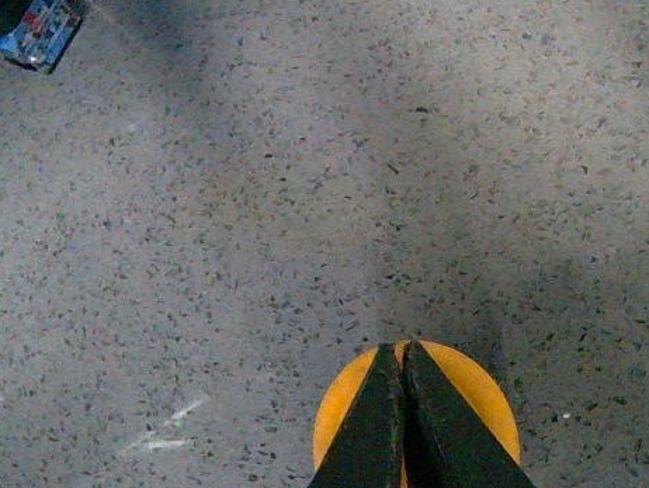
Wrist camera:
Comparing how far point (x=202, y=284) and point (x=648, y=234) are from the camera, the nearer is point (x=648, y=234).
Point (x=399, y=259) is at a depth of 18.8 centimeters.
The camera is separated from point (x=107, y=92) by 25.5 centimeters.
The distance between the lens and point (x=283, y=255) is 20.2 centimeters.
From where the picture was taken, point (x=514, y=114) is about 19.1 centimeters away.
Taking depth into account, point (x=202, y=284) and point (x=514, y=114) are 12.7 centimeters apart.
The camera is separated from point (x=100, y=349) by 21.3 centimeters.
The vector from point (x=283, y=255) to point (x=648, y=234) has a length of 12.0 centimeters.
